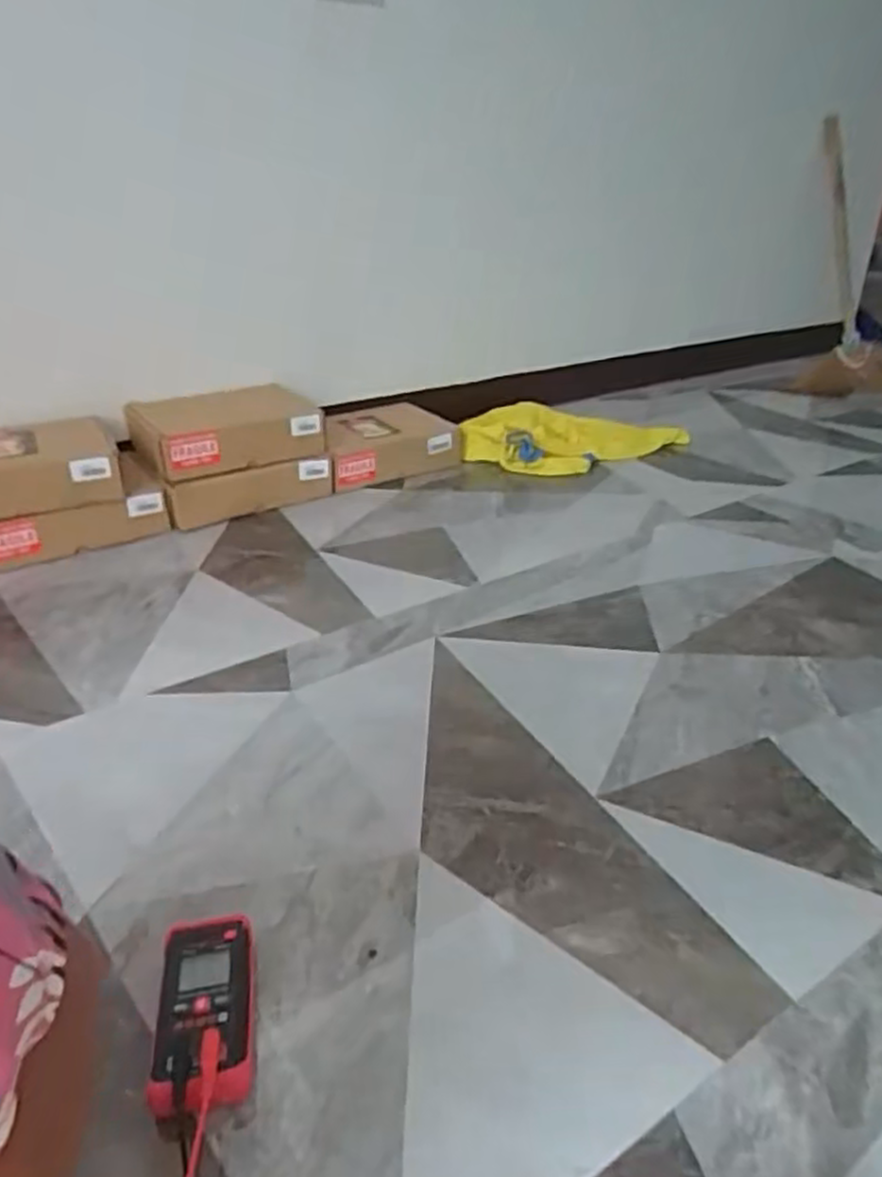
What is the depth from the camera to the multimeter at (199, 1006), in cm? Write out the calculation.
Opposite edges: (197, 920), (197, 1112)
Physical size parallel to the image plane ≈ 12.6 cm
Apparent size = 1112 - 920 = 192 px
Focal length ≈ 760 px
Distance = focal length · physical size / apparent size = 760 · 12.6 / 192 = 49.9 cm
